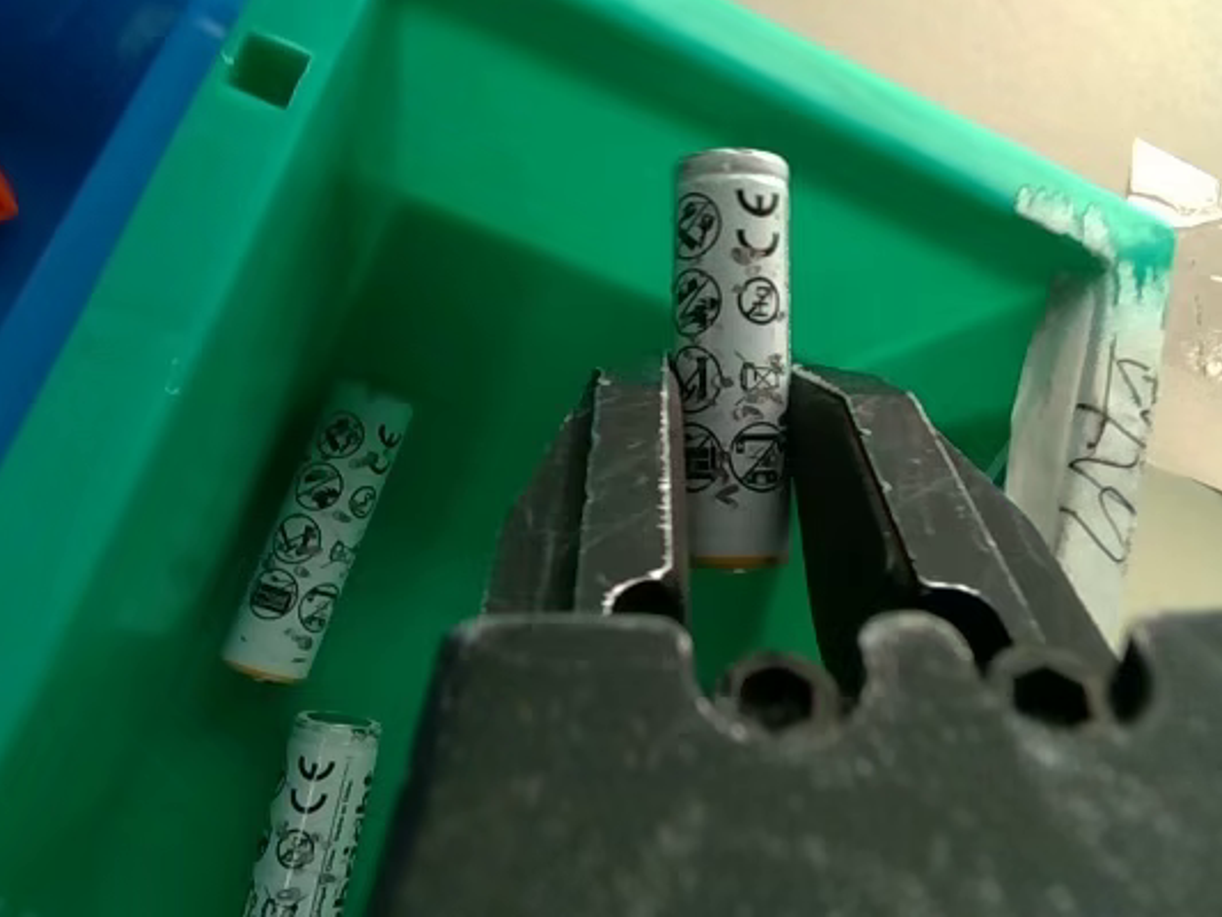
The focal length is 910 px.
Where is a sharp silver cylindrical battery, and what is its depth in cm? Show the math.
Pixel: (324, 516)
Edges: (258, 676), (376, 392)
Size in pixels = √((376 - 258)² + (676 - 392)²) = 308 px
True size ≈ 5.0 cm
Distance from the camera = focal length · true size / size in pixels = 910 · 5.0 / 308 = 14.8 cm
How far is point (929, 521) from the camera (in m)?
0.07
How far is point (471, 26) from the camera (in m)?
0.12
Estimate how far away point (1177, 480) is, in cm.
21.1
